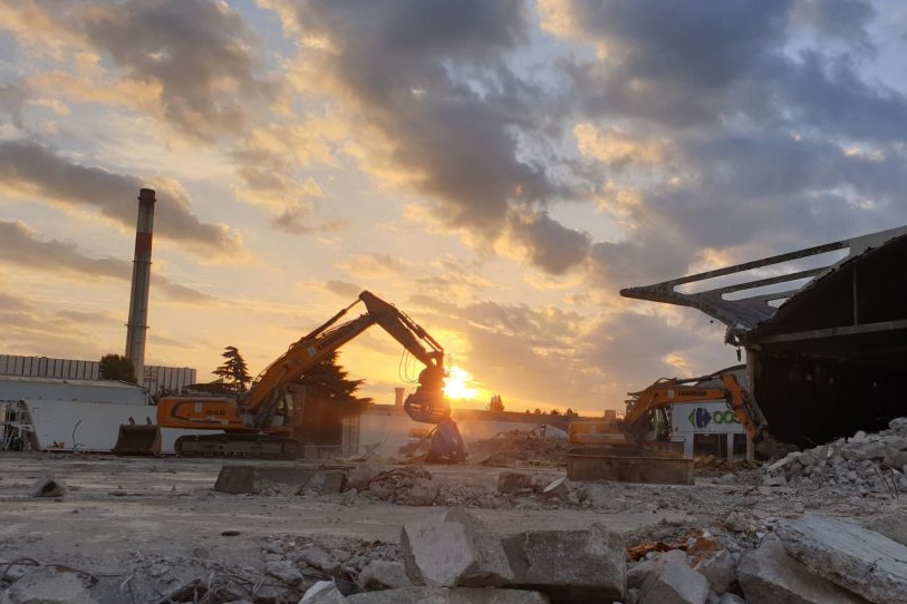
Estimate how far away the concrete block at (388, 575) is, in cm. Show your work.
Endpoints: (358, 581), (409, 578)
Real size ~ 27.4 cm
Apparent size = sqrt((409 - 358)**2 + (581 - 578)**2) = 51 px
Focal length ~ 770 px
Distance = focal length * real size / apparent size = 770 * 27.4 / 51 = 413.7 cm
